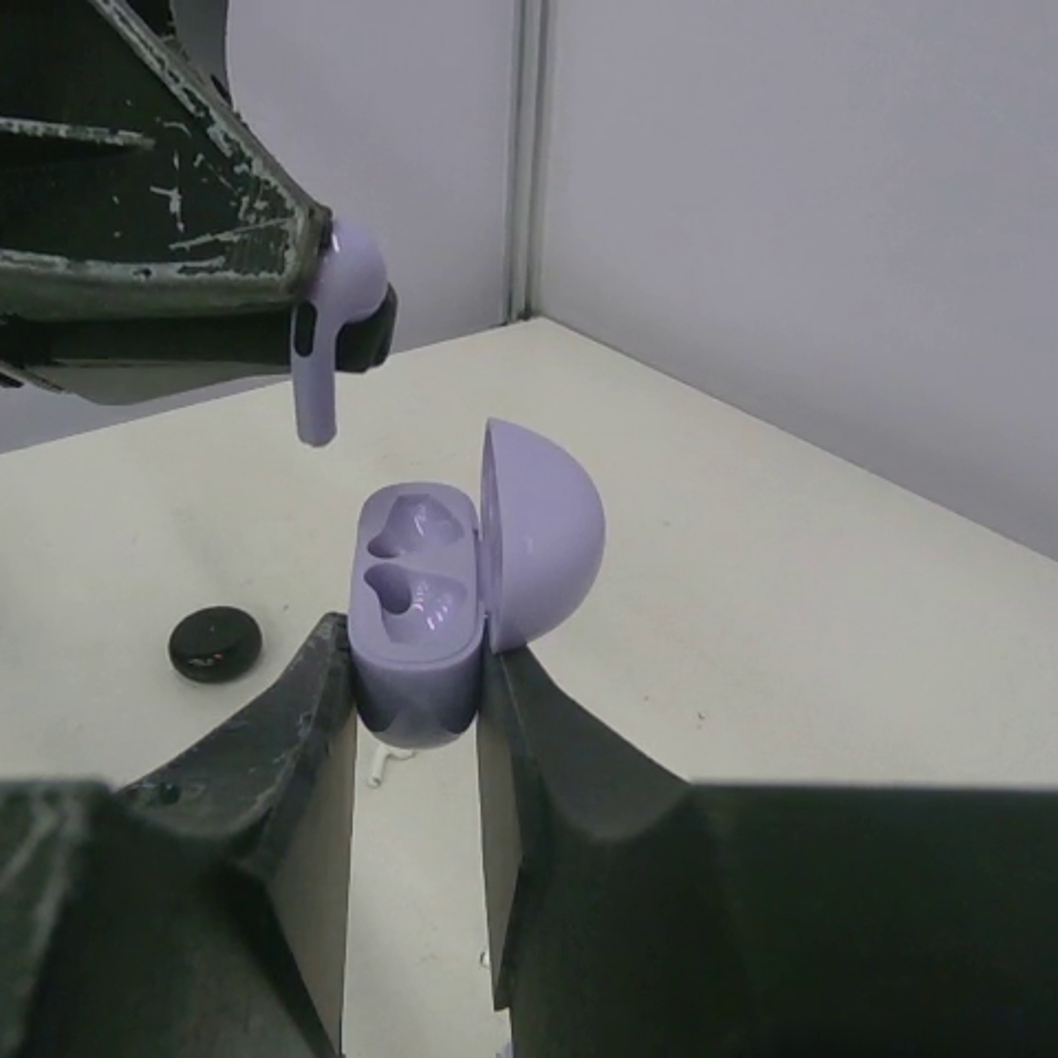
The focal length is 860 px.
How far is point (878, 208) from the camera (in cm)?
58.8
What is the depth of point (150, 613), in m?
0.50
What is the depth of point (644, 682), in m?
0.45
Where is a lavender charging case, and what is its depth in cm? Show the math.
Position in the image: (452, 578)
Edge pixels: (357, 679), (565, 454)
Apparent span = sqrt((565 - 357)^2 + (679 - 454)^2) = 306 px
True span ≈ 4.6 cm
Distance = focal length * true span / apparent span = 860 * 4.6 / 306 = 12.9 cm
